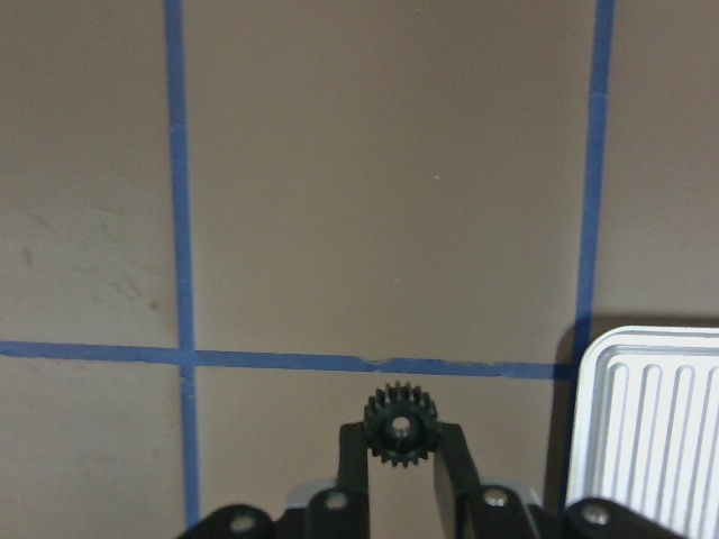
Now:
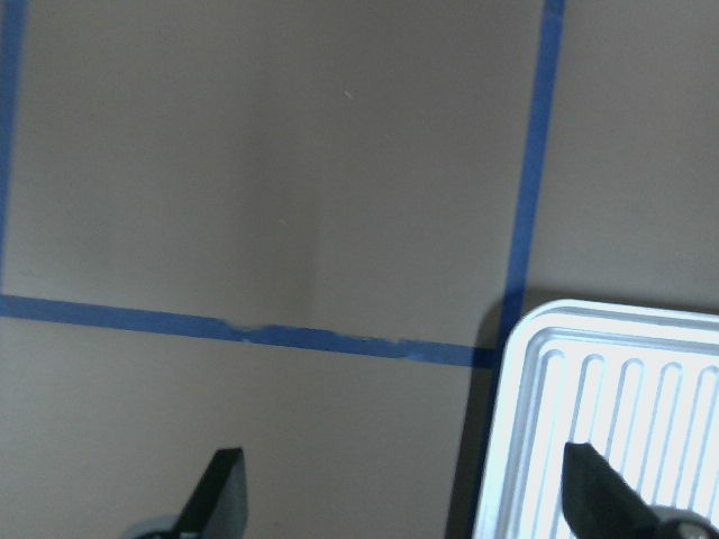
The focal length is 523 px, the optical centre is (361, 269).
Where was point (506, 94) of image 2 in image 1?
[568, 165]
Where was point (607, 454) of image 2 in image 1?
[667, 439]
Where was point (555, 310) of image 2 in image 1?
[618, 333]
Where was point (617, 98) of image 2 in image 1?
[660, 158]
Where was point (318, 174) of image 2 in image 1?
[423, 242]
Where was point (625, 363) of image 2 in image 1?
[678, 369]
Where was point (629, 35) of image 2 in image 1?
[668, 106]
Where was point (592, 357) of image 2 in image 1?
[651, 366]
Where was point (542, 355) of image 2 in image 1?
[609, 367]
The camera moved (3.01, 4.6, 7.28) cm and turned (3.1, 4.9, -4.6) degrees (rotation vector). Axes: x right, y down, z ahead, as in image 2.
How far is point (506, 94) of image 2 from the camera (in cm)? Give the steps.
Same point in image 1: (568, 165)
Lens distortion: small
With the camera's turn undone = (568, 165) rotated by (-3.1, -4.9, 4.6) degrees = (523, 211)
Shift in y = 211 - 94 = 117 px
Pixels from centre = 211 - 269 = -58 px
Depth = (focal length · move down - pixels from centre · move ahead) / shift = (523 · 4.6 - (-58) · 7.28) / 117 = (2405.8 - (-422.24)) / 117 = 2828.04 / 117 = 24.2 cm
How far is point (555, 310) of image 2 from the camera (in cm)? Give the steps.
Same point in image 1: (618, 333)
Lens distortion: small
With the camera's turn undone = (618, 333) rotated by (-3.1, -4.9, 4.6) degrees = (560, 377)
Shift in y = 377 - 310 = 67 px
Pixels from centre = 377 - 269 = 108 px
Depth = (focal length · move down - pixels from centre · move ahead) / shift = (523 · 4.6 - 108 · 7.28) / 67 = (2405.8 - 786.24) / 67 = 1619.56 / 67 = 24.2 cm
